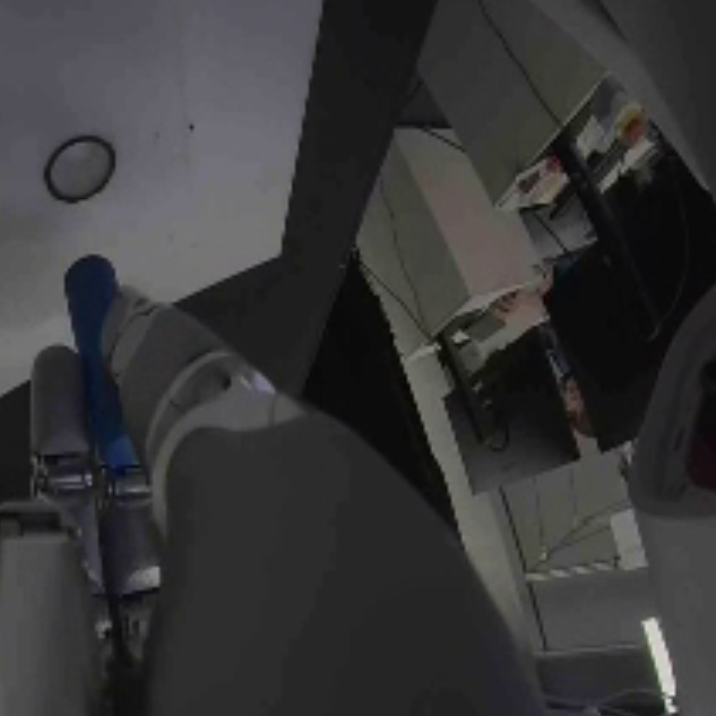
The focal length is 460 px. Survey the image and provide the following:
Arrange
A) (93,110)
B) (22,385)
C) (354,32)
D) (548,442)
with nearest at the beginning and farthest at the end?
(93,110) → (354,32) → (22,385) → (548,442)

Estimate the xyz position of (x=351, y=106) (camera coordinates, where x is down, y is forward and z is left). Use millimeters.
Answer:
(-83, 188, -1)

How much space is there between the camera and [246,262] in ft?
0.776

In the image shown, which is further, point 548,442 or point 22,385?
point 548,442

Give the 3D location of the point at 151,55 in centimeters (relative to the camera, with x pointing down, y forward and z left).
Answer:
(-6.9, 11.0, 4.9)

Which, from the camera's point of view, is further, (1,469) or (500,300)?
(500,300)

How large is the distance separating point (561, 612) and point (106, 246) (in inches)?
169.67

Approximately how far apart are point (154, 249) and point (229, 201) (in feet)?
0.115

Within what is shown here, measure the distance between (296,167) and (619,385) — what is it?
3.408ft

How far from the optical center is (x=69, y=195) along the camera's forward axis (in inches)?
4.88

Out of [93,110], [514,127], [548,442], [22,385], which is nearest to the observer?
[93,110]

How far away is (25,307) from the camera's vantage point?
0.149 metres

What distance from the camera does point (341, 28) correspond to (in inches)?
5.92

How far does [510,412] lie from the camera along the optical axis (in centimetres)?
157.7

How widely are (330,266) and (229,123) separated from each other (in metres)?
0.152

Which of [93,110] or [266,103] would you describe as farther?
[266,103]

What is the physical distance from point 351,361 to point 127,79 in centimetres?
131.2

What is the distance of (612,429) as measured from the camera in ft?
3.396

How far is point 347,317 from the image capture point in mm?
1458

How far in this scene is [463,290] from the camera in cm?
143.3

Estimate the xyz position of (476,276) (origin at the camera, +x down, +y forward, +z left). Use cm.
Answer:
(-21.2, 147.9, -37.6)

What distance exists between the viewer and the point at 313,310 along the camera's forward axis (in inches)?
13.53

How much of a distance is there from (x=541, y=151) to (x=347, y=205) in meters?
0.847
